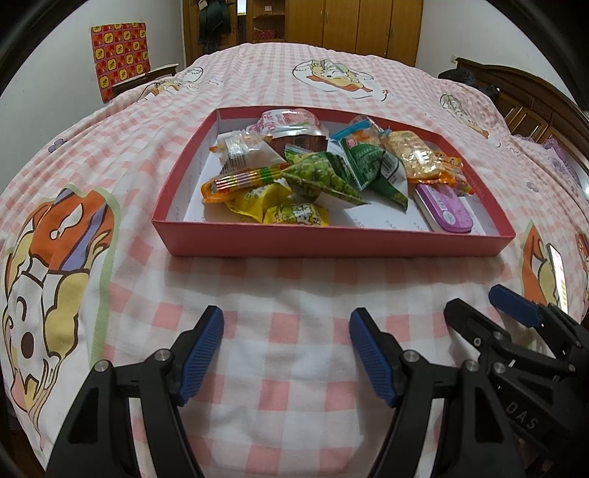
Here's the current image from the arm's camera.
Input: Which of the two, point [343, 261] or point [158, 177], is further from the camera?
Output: Point [158, 177]
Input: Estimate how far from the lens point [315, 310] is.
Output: About 4.7 inches
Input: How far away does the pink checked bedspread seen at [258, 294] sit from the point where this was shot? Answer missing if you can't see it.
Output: About 4.8 inches
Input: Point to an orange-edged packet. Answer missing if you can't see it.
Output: [423, 154]
